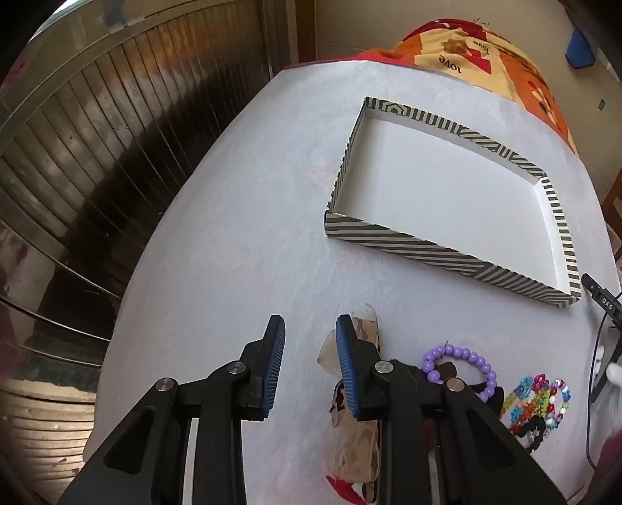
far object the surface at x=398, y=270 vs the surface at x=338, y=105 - the surface at x=338, y=105
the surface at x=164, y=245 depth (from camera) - 8 inches
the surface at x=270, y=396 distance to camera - 3 inches
